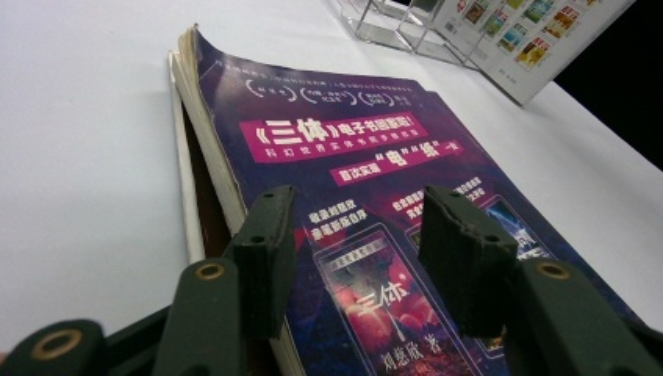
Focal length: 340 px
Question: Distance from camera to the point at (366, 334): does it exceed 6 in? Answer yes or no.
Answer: no

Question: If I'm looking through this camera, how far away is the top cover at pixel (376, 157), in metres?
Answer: 0.187 m

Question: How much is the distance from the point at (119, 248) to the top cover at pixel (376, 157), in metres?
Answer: 0.127 m

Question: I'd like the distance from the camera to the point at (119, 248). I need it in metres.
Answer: 0.120 m

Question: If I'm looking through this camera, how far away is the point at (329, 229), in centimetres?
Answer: 12.9 cm

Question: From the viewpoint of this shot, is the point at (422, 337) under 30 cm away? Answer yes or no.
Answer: yes

